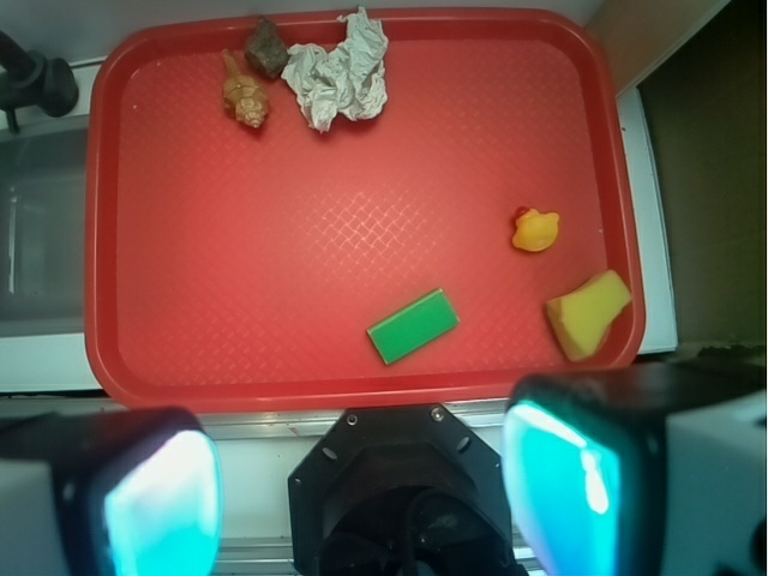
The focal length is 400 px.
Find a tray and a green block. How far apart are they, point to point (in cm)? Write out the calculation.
Tray: pixel (300, 239), depth ≈ 29.6 cm
Green block: pixel (412, 327), depth ≈ 28.3 cm
Gap in the image plane ≈ 10.4 cm
Depth gap = 29.6 - 28.3 = 1.3 cm
Total distance = sqrt(gap in the image plane^2 + depth gap^2) = sqrt(10.4^2 + 1.3^2) = 10.5 cm
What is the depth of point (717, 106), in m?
0.238
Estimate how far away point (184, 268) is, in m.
0.293
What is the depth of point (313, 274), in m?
0.294
